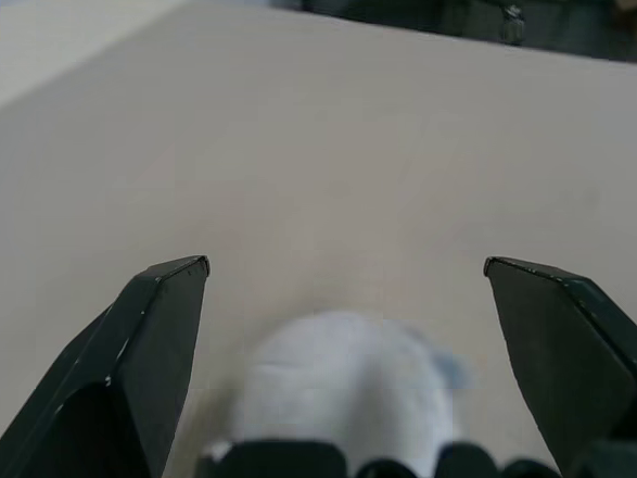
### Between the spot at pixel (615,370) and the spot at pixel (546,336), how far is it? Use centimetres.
1.6 centimetres.

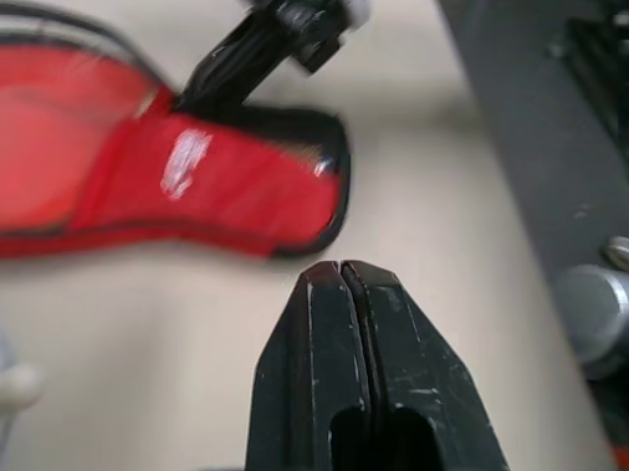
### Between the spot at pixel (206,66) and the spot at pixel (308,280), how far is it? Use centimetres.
21.7 centimetres.

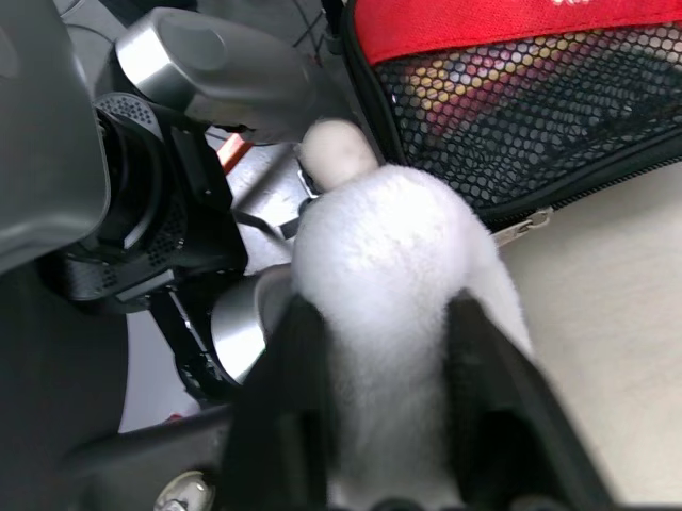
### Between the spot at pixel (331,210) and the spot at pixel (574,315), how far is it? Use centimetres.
14.5 centimetres.

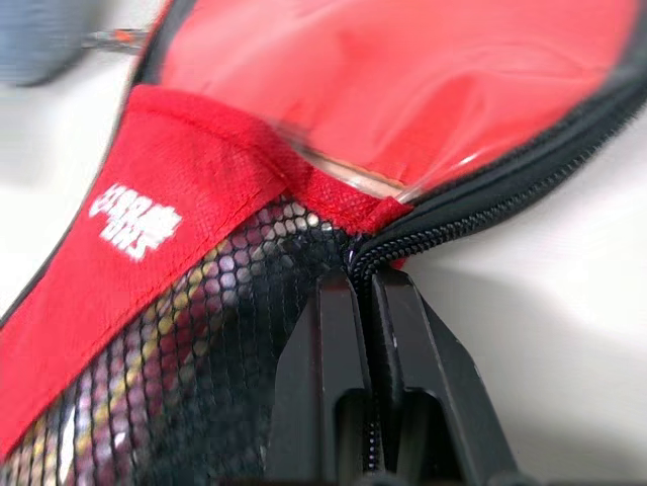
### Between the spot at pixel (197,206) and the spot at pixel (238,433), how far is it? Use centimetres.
5.7 centimetres.

